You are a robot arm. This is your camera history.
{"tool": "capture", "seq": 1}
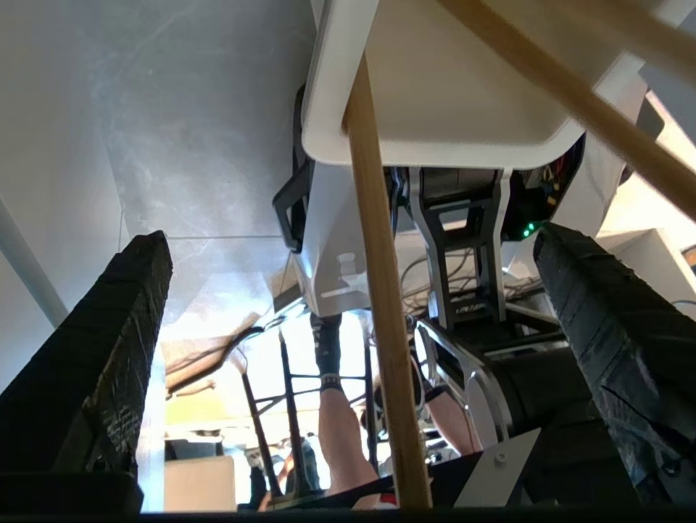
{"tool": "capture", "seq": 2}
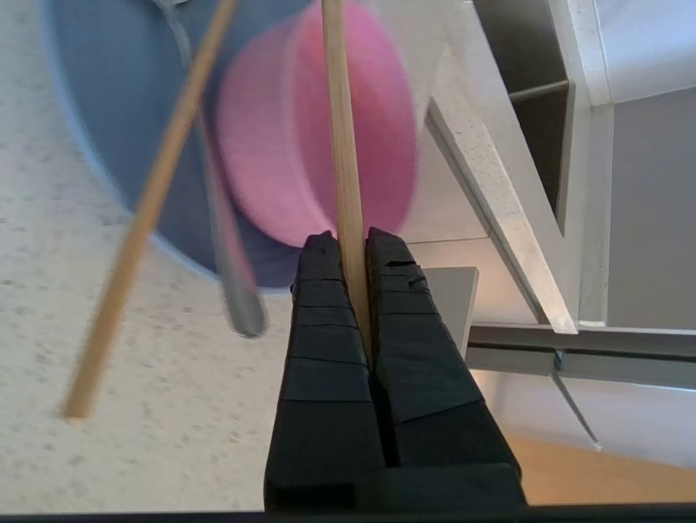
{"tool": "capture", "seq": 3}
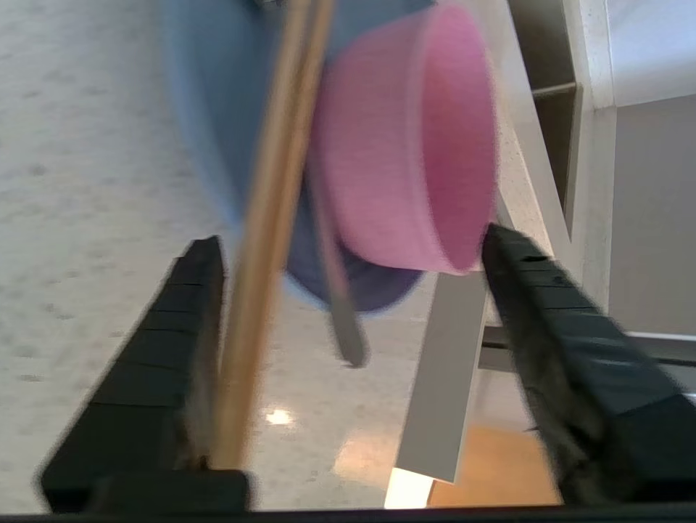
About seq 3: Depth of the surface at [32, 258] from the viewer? From where the picture was taken, the surface at [32, 258] is about 11.3 cm away.
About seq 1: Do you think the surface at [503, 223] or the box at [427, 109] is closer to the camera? Of the surface at [503, 223] and the box at [427, 109], nearest the camera position is the box at [427, 109].
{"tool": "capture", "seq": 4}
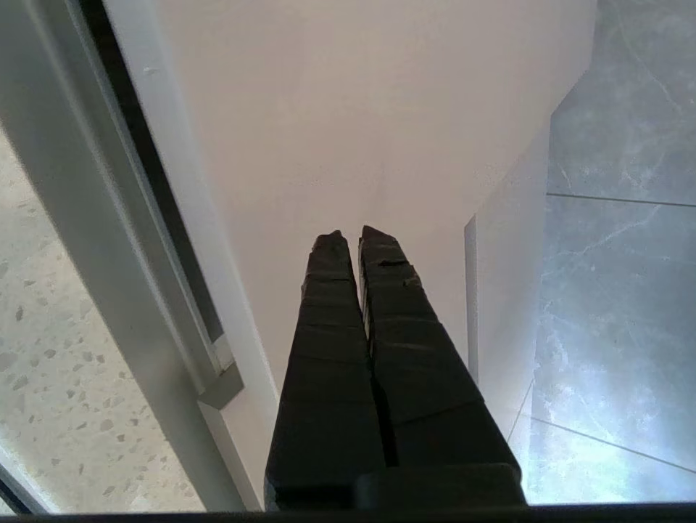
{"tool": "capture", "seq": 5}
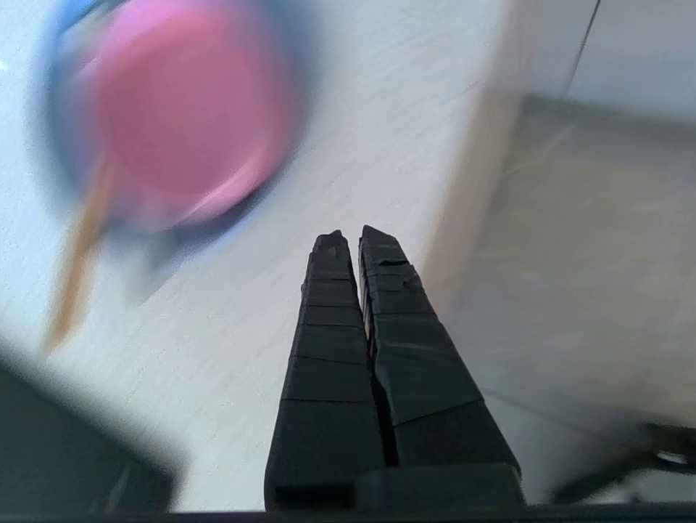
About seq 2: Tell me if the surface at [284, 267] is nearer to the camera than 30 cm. yes
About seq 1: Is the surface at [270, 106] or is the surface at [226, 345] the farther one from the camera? Of the surface at [270, 106] and the surface at [226, 345], the one farther from the camera is the surface at [226, 345].
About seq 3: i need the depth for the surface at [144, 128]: The range from the camera to the surface at [144, 128] is 14.0 cm.
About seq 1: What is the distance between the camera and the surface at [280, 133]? Relative to the camera, the surface at [280, 133] sits at a depth of 82.3 cm.
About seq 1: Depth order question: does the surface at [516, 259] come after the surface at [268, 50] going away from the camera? yes
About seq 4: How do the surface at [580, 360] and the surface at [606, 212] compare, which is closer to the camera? Between the surface at [580, 360] and the surface at [606, 212], the one closer to the camera is the surface at [606, 212].
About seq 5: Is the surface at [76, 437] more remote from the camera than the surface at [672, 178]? no
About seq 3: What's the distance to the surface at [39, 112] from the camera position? The range from the camera to the surface at [39, 112] is 11.4 cm.
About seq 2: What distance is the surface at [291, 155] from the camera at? The surface at [291, 155] has a depth from the camera of 17.3 cm.
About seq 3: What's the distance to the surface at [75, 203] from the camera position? By my estimate, the surface at [75, 203] is 12.2 cm from the camera.
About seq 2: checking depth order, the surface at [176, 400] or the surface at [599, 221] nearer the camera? Of the surface at [176, 400] and the surface at [599, 221], nearest the camera position is the surface at [176, 400].
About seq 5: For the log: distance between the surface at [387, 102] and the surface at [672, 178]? The surface at [672, 178] lies at a distance from the surface at [387, 102] of about 92.7 cm.
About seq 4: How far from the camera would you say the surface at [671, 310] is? The surface at [671, 310] sits 82.9 cm from the camera.
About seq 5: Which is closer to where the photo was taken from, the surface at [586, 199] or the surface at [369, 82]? When the surface at [586, 199] and the surface at [369, 82] are compared by distance to the camera, the closer is the surface at [369, 82].
